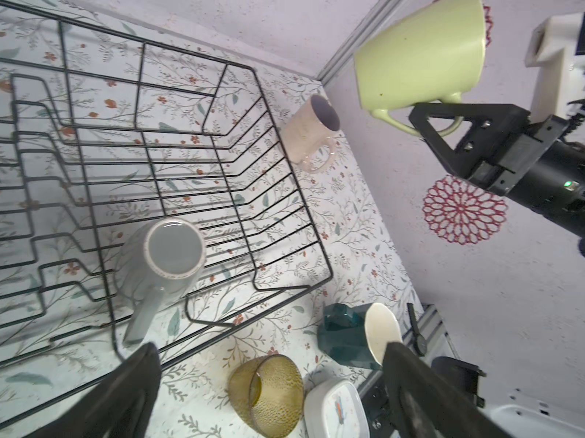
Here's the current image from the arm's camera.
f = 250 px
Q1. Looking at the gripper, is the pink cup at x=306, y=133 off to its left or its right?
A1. right

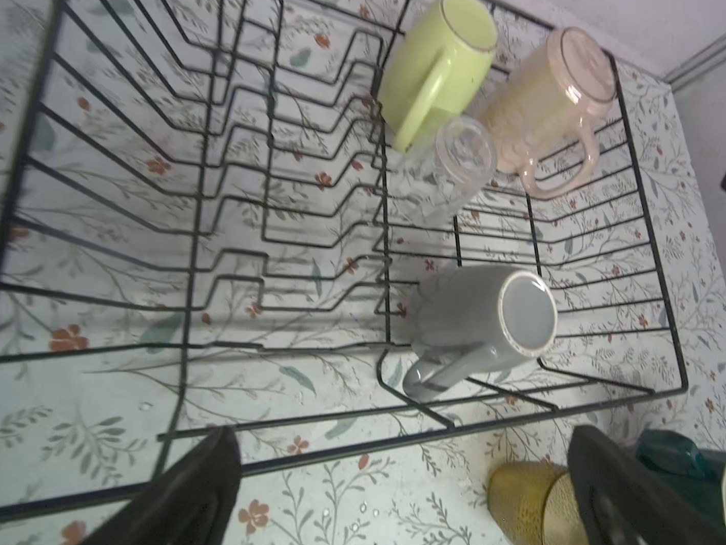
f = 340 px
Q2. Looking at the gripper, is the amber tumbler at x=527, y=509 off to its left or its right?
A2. right

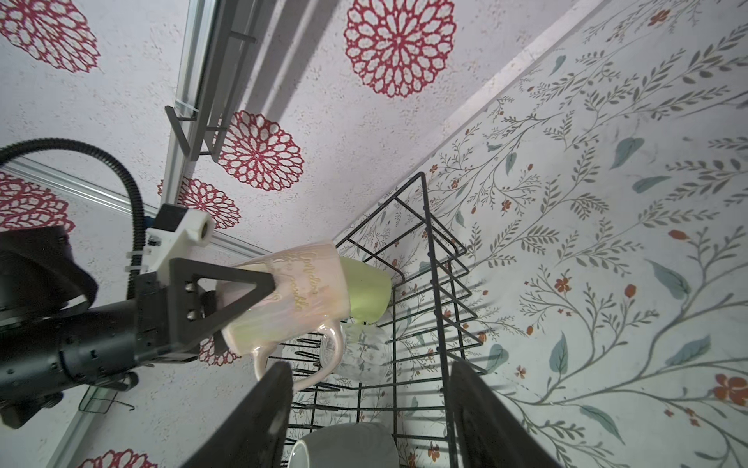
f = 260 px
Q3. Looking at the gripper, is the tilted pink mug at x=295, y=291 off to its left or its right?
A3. left

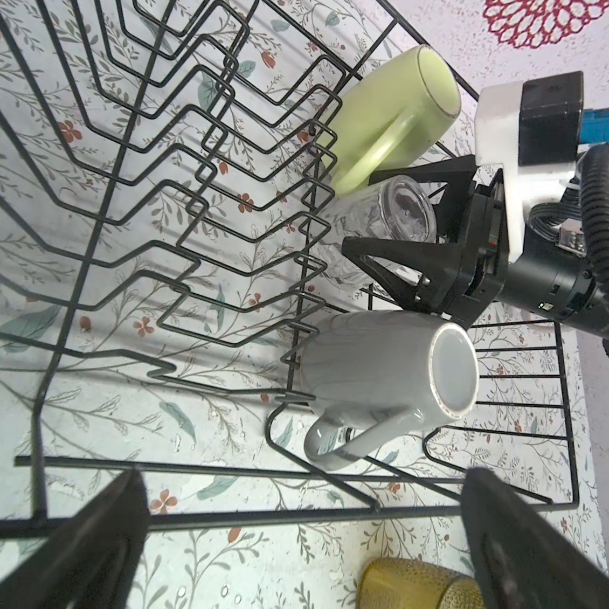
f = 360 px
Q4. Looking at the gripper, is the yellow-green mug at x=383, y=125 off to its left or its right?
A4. right

